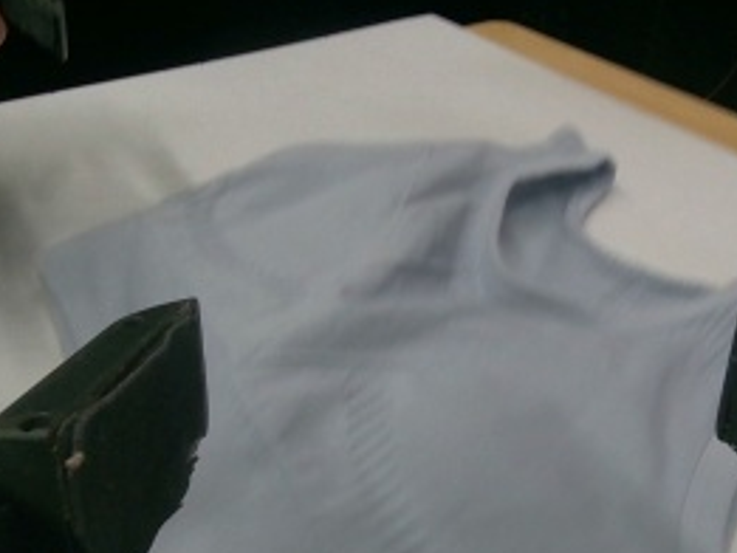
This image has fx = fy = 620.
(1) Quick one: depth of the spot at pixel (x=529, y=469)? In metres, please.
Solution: Maybe 0.207 metres.
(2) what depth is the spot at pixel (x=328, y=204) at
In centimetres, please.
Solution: I'd estimate 31.7 centimetres.
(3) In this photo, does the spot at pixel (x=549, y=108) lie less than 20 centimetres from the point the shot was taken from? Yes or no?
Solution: No.
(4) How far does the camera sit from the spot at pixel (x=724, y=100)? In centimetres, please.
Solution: I'd say 157.0 centimetres.
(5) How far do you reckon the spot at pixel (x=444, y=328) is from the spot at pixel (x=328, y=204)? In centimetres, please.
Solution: Roughly 10.0 centimetres in a straight line.
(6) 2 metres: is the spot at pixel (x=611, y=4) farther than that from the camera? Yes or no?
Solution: No.
